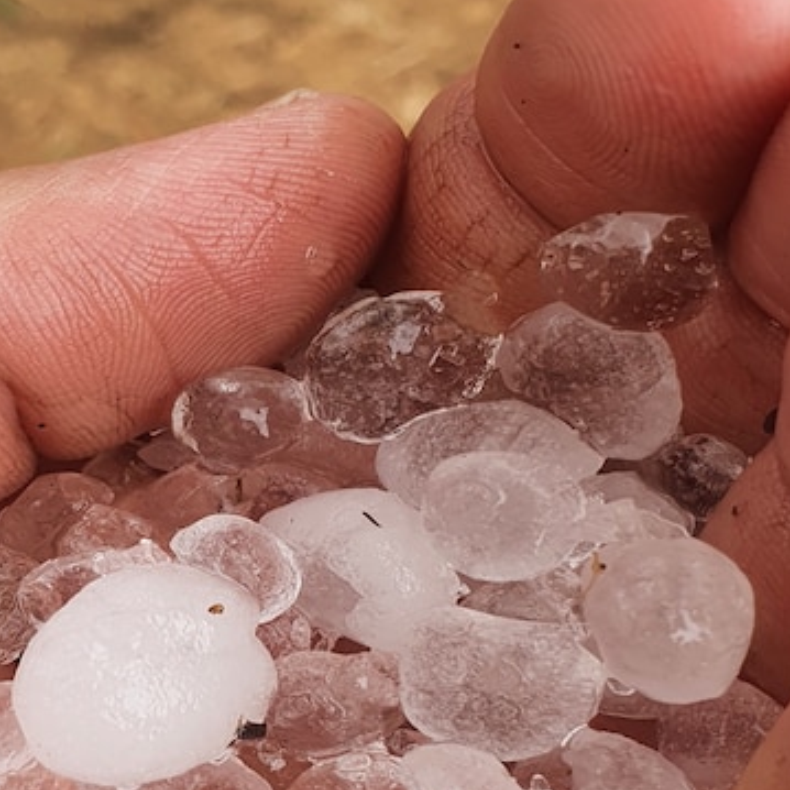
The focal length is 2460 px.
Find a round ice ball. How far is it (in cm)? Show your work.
Pixel: (144, 676)
Endpoints: (23, 729), (256, 626)
Size in the image = sqrt((256 - 23)^2 + (729 - 626)^2) = 255 px
True size: about 1.6 cm
Depth = focal length * true size / size in the image = 2460 * 1.6 / 255 = 15.4 cm
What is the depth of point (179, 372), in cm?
18.0
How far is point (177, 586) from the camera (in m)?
0.16
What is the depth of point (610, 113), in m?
0.16
